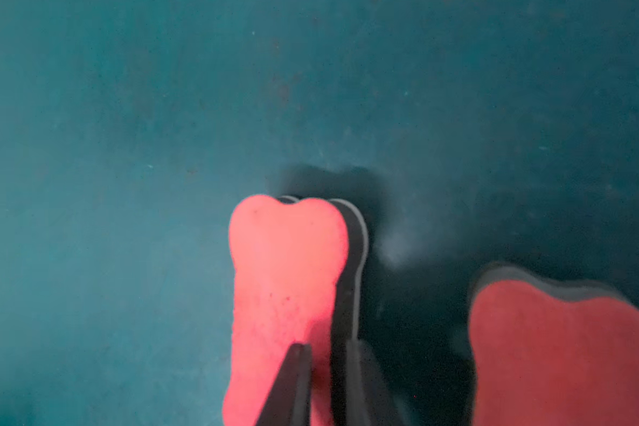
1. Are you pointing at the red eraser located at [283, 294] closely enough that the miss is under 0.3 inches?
No
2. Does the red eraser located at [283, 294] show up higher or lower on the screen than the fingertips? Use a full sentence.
The red eraser located at [283, 294] is higher in the photo.
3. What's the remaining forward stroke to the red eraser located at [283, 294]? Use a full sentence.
Only counting the approach direction, the red eraser located at [283, 294] is forward of the fingertip plane by 1.1 centimetres.
